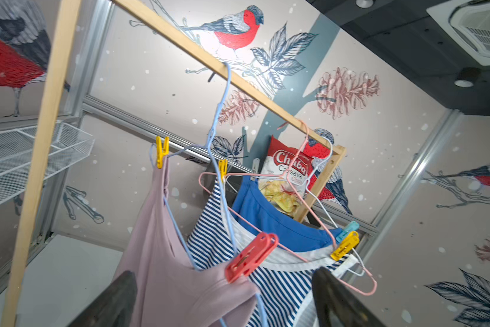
The red clothespin seen at (262,246) lies ahead of the gripper tips, along the gripper axis, by 0.058 m.
The off-center distance of the red clothespin seen at (262,246) from the gripper centerline is 0.035 m to the right.
The yellow clothespin seen at (350,241) lies ahead of the gripper tips, along the gripper axis, by 0.189 m.
The left-right offset of the yellow clothespin seen at (350,241) with respect to the end effector is 0.225 m to the right.
